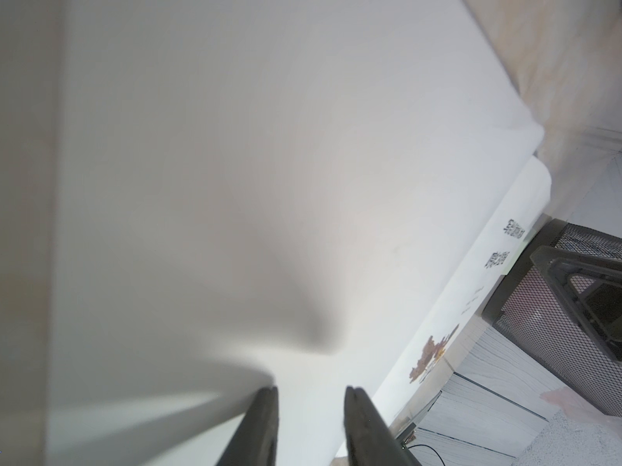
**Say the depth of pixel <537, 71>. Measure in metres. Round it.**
0.11 m from the camera.

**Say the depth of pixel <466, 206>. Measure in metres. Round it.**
0.13 m from the camera.

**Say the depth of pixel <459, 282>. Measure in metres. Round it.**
0.20 m from the camera.

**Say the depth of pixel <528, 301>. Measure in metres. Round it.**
0.39 m from the camera.

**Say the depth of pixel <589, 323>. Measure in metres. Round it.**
0.20 m from the camera.

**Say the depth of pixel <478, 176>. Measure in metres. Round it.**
0.12 m from the camera.

